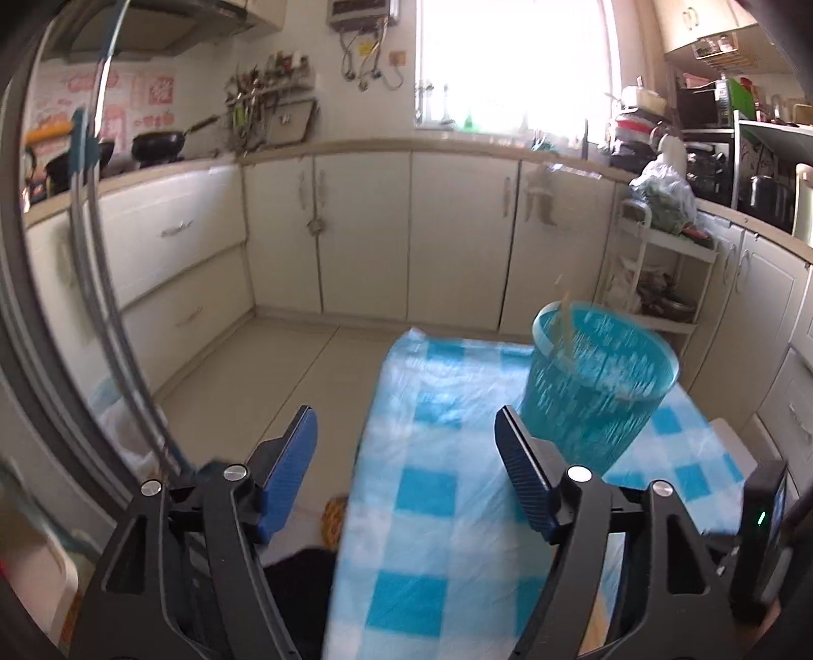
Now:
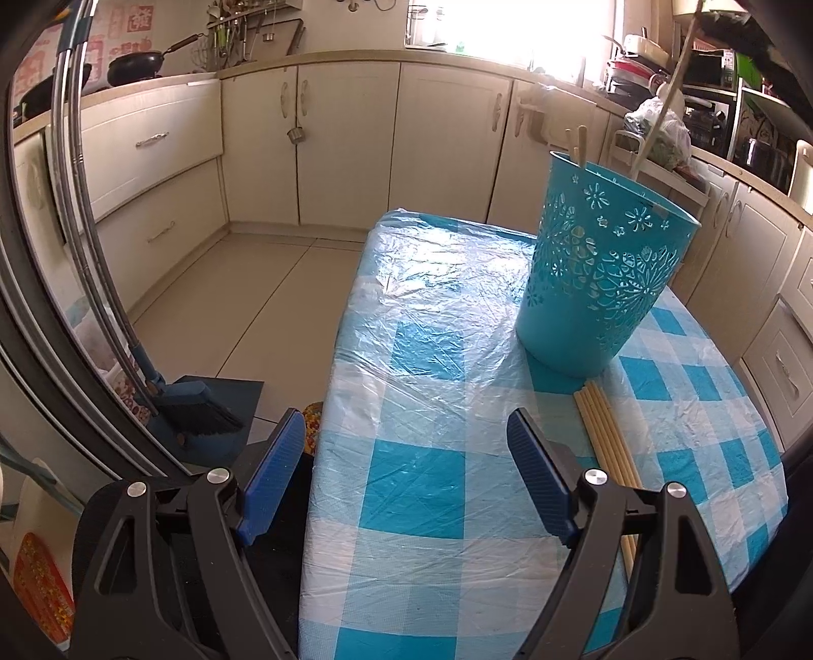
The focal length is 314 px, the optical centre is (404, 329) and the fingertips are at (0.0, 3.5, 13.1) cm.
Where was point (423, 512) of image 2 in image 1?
[412, 618]
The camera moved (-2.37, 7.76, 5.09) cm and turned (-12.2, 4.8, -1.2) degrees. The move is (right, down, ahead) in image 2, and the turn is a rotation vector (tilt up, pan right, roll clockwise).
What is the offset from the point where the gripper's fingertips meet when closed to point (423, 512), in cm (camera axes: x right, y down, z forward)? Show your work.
Match in image 1: (412, 618)
Lens distortion: significant, but it mostly cancels in the depth
With the camera's turn undone = (412, 618) rotated by (12.2, -4.8, 1.2) degrees = (382, 514)
Parallax in x = 382 − 423 = -41 px
Pixels from centre = 382 − 404 = -22 px
Depth = (focal length × move right − pixels from centre × move ahead) ÷ parallax = (314 × (-2.37) − (-22) × 5.09) ÷ (-41) = (-744.18 − (-111.98)) ÷ (-41) = -632.2 ÷ (-41) = 15.4 cm
Right of the camera ≈ 1.1 cm
Down from the camera ≈ 10.2 cm
Offset = (right, down, depth) − fingertips = (1.1, 10.2, 15.4) − (0.0, 3.5, 13.1) = (1.1, 6.7, 2.3) cm
Between the fingers? no
